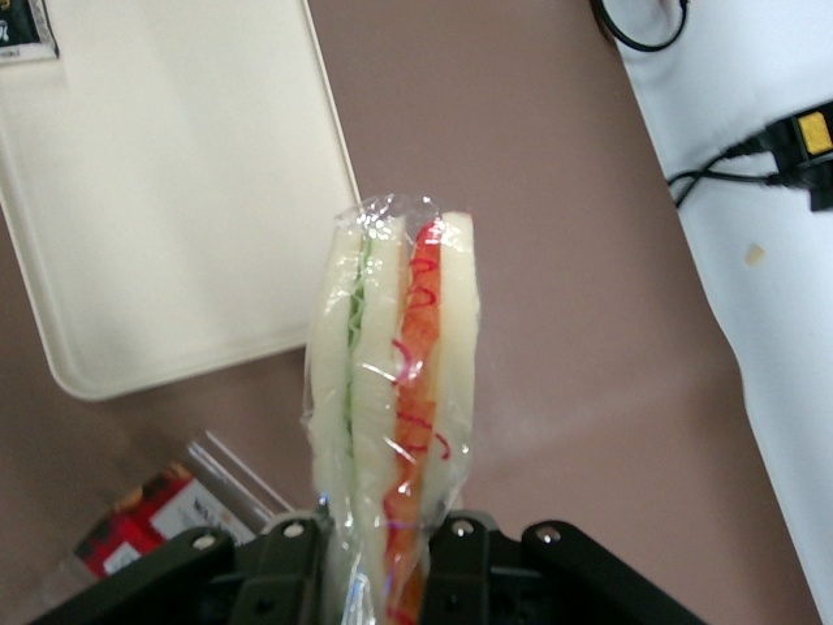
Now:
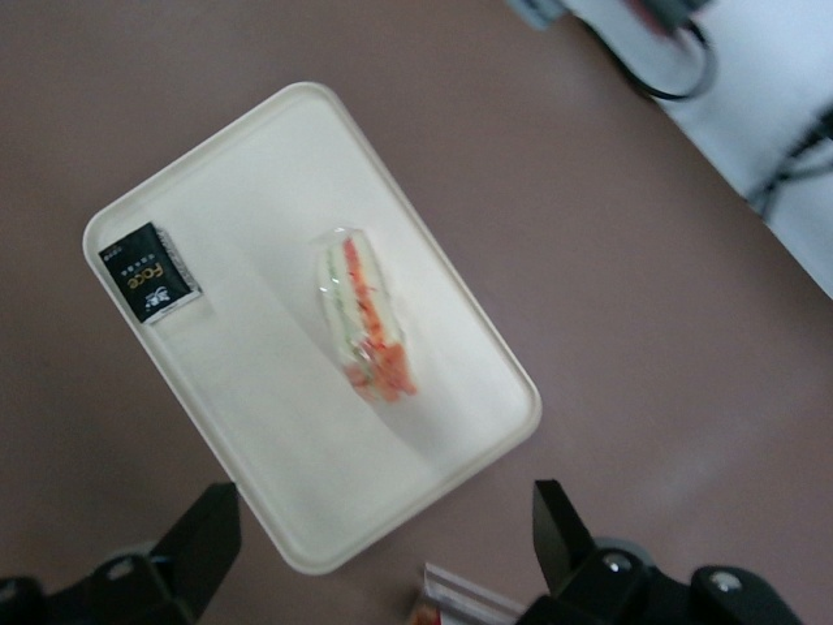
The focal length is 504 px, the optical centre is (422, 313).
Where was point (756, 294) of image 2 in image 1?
[642, 279]
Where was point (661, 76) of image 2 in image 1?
[632, 23]
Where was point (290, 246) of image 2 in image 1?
[178, 46]
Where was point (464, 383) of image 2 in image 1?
[312, 258]
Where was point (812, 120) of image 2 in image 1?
[761, 129]
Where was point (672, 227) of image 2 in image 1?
[584, 179]
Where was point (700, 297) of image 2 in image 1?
[586, 260]
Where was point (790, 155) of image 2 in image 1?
[726, 155]
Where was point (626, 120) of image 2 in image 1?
[580, 53]
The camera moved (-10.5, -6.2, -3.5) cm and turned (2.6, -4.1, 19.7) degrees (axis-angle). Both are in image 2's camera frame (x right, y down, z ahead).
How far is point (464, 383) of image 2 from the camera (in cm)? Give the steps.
Match in image 1: (312, 258)
Lens distortion: small
With the camera's turn undone = (312, 258) rotated by (-2.6, 4.1, -19.7) degrees = (341, 315)
Shift in x = 341 - 464 = -123 px
Pixels from centre = 341 - 422 = -81 px
Depth = (focal length * move right - pixels from centre * move ahead) / shift = (504 * (-10.5) - (-81) * (-3.5)) / (-123) = (-5292 - 283.5) / (-123) = -5575.5 / (-123) = 45.3 cm
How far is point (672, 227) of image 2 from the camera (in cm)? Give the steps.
Match in image 1: (584, 179)
Lens distortion: small
With the camera's turn undone = (584, 179) rotated by (-2.6, 4.1, -19.7) degrees = (570, 147)
Shift in x = 570 - 672 = -102 px
Pixels from centre = 570 - 422 = 148 px
Depth = (focal length * move right - pixels from centre * move ahead) / shift = (504 * (-10.5) - 148 * (-3.5)) / (-102) = (-5292 - (-518)) / (-102) = -4774 / (-102) = 46.8 cm
